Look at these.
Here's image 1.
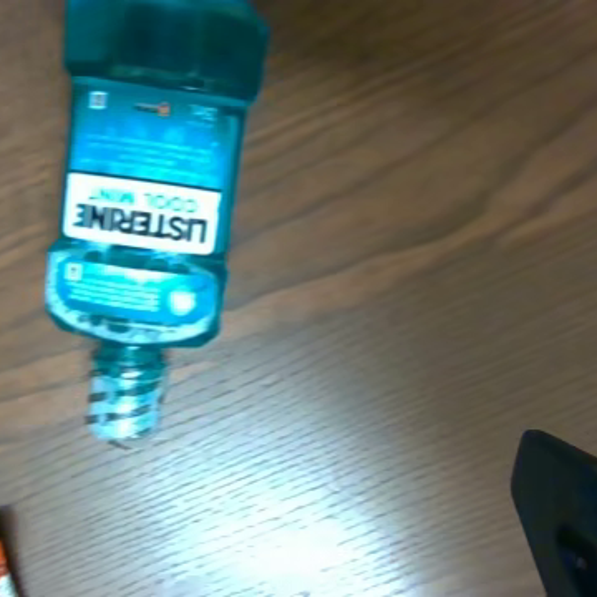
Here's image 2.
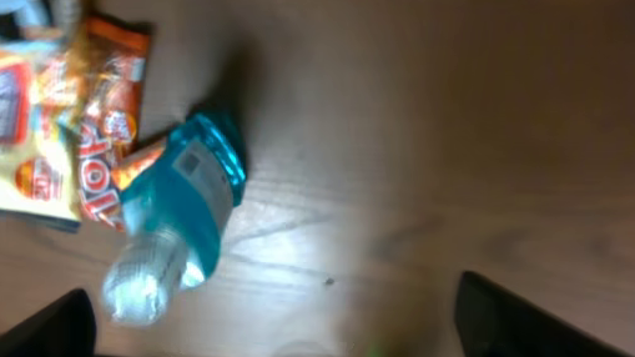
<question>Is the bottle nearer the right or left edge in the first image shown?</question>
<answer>left</answer>
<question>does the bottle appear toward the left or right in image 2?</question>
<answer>left</answer>
